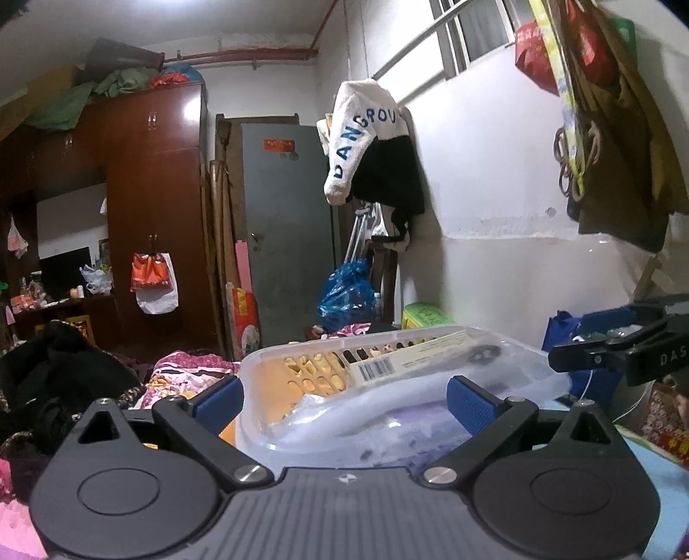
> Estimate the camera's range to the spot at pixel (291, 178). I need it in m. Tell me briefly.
Estimated at 2.57 m.
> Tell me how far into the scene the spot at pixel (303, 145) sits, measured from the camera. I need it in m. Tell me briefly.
Approximately 2.54 m.
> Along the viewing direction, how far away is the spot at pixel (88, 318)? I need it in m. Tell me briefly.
Approximately 1.91 m.
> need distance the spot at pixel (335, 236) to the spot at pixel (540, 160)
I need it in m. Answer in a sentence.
It's about 2.15 m.
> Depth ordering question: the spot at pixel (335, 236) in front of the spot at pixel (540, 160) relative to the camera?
No.
